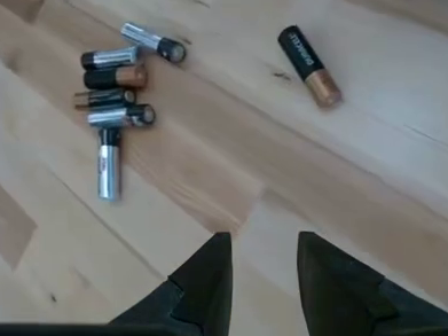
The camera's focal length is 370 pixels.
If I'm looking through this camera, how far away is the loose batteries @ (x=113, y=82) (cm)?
26.3 cm
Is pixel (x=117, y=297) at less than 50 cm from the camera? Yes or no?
yes
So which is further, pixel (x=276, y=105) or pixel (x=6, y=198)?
pixel (x=6, y=198)
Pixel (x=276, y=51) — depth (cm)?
22.5 cm
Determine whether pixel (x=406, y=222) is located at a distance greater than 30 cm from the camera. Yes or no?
no
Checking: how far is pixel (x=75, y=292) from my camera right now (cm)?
26.9 cm
